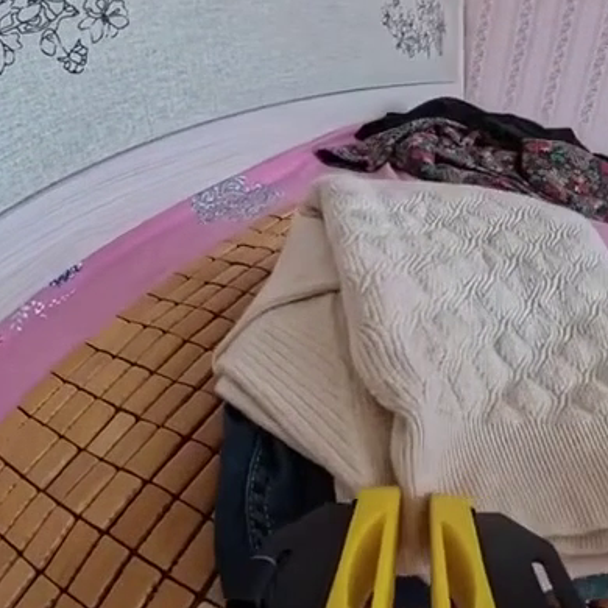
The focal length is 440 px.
**Question:** Estimate the distance that separates the spot at pixel <145, 201> and the spot at pixel <122, 142>. Answer in centimeters.
**Answer:** About 8.5 cm

**Question:** What is the Euclidean distance between the spot at pixel <417, 123> and the spot at pixel <259, 142> in centimeters?
**Answer:** About 28.7 cm

**Question:** How far from the camera would you say the spot at pixel <122, 142> is in centimeters?
**Answer:** About 51.4 cm

**Question:** How far away from the viewer does the spot at pixel <417, 123> sit in centimeters?
**Answer:** About 80.6 cm

